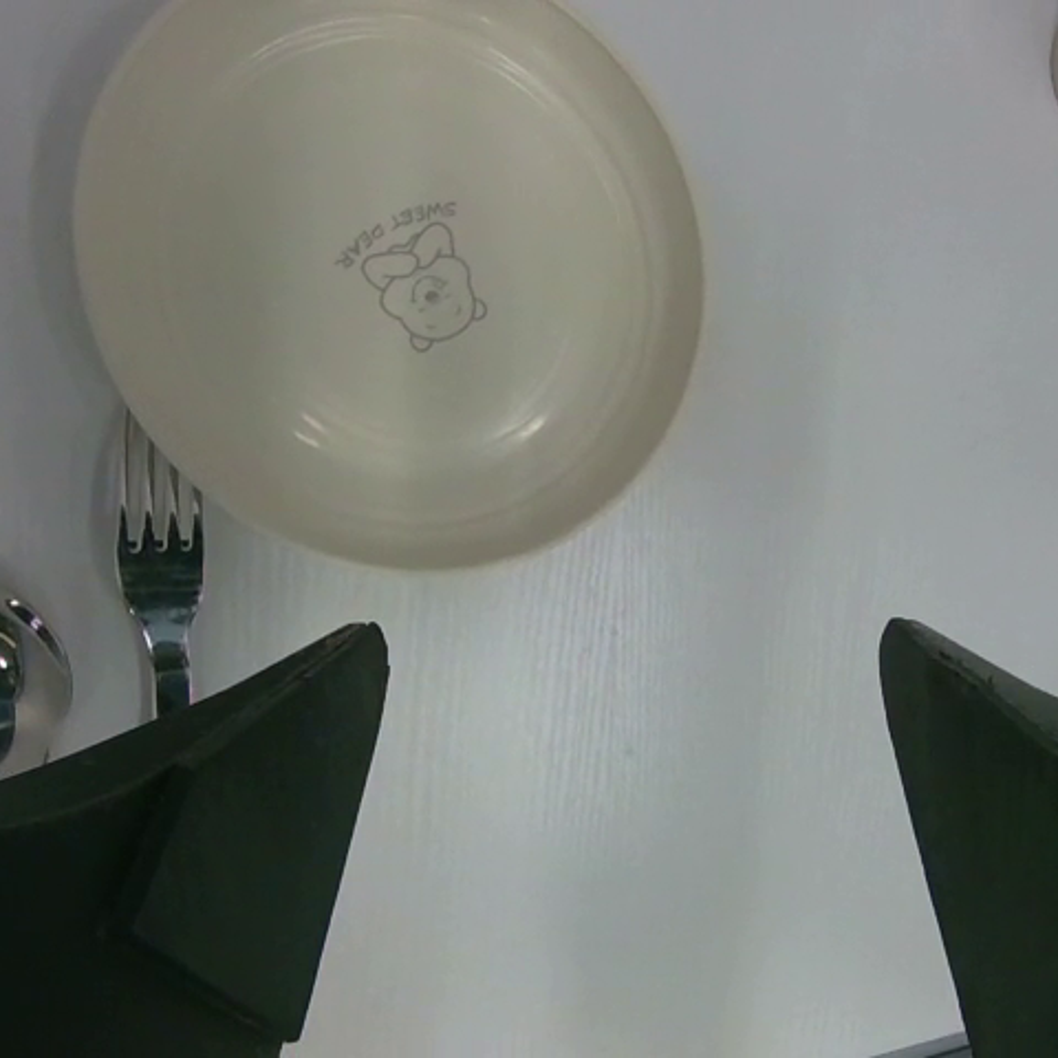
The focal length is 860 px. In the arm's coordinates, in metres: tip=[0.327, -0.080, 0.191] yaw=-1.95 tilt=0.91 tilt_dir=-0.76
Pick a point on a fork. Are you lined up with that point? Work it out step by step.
Fork: at (159, 505)
Going straight down, the gripper lands at: (435, 566)
Error right in the picture ≈ -0.083 m
Error up in the picture ≈ 0.021 m
Picture right, in the arm's axes = (cos(yaw), sin(yaw)) = (cos(-1.95), sin(-1.95)) = (-0.370, -0.929)
Picture up, in the arm's axes = (-sin(yaw), cos(yaw)) = (0.929, -0.370)
Move = error right × picture right + error up × picture up = -0.083 × (-0.370, -0.929) + 0.021 × (0.929, -0.370) = (0.050, 0.069) m
New position = tip + move = (0.327, -0.080) + (0.050, 0.069) = (0.377, -0.011) m
Distance to move = √(0.050² + 0.069²) = 0.085 m
Lined up (within 0.02 m)? 0.085 ≥ 0.02, so no
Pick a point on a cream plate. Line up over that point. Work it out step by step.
Cream plate: at (389, 241)
Going straight down, the gripper lands at: (435, 566)
Error right in the picture ≈ -0.011 m
Error up in the picture ≈ 0.110 m
Picture right, in the arm's axes = (cos(yaw), sin(yaw)) = (cos(-1.95), sin(-1.95)) = (-0.370, -0.929)
Picture up, in the arm's axes = (-sin(yaw), cos(yaw)) = (0.929, -0.370)
Move = error right × picture right + error up × picture up = -0.011 × (-0.370, -0.929) + 0.110 × (0.929, -0.370) = (0.106, -0.030) m
New position = tip + move = (0.327, -0.080) + (0.106, -0.030) = (0.433, -0.110) m
Distance to move = √(0.106² + (-0.030)²) = 0.110 m
Lined up before moving (within 0.02 m)? 0.110 ≥ 0.02, so no
